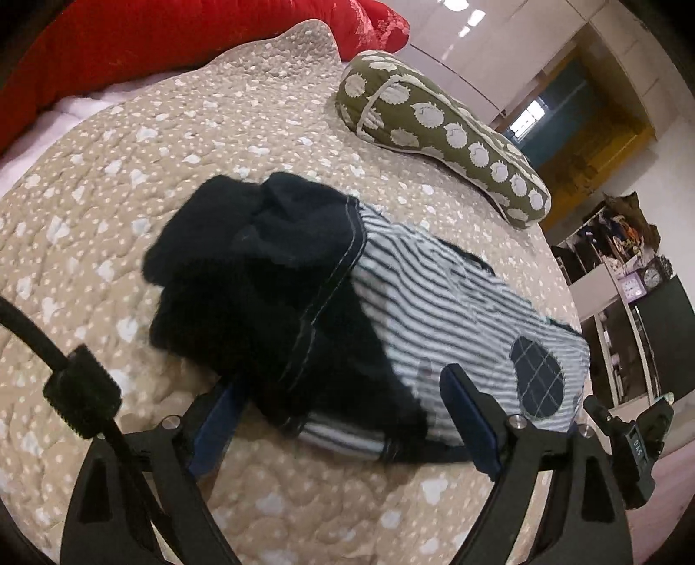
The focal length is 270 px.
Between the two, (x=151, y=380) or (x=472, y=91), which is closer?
(x=151, y=380)

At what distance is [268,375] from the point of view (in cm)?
9.4

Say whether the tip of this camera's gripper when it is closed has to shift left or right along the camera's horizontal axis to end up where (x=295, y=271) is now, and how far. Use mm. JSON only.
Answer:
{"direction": "left", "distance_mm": 20}

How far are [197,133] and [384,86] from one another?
21.1 centimetres

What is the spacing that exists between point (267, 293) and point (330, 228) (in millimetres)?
43

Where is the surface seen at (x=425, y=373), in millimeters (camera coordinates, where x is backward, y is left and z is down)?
(-131, -41, 42)

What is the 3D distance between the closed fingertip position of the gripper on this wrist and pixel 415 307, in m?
0.047

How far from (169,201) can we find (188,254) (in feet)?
0.232

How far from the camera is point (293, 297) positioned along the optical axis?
0.338ft

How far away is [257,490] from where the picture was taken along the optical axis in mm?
84

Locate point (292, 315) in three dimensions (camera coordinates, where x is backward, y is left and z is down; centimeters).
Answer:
(-10.1, 2.0, 0.9)

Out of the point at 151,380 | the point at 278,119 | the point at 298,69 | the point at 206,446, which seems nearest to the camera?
the point at 206,446

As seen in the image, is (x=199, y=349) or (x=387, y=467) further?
(x=387, y=467)

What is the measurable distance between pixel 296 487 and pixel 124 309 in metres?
0.111

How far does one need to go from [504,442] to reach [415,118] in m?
0.318

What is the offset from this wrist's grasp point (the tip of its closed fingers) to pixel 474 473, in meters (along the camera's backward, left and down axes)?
(-0.001, -0.086, 0.085)

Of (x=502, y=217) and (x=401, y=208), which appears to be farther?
(x=502, y=217)

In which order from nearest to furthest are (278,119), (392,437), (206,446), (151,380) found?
(206,446), (151,380), (392,437), (278,119)

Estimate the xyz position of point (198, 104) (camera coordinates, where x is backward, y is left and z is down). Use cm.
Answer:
(-17.9, 14.1, -18.0)

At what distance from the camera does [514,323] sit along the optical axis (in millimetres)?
208

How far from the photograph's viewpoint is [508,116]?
6.044 feet

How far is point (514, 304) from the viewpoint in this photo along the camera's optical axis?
0.211 meters

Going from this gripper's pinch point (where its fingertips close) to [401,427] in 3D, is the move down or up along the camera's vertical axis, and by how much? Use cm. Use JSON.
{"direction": "down", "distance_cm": 3.0}

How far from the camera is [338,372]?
0.104 meters

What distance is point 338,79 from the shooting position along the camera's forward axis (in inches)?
15.44

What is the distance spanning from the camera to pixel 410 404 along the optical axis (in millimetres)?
117

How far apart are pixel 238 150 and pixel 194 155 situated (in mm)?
37
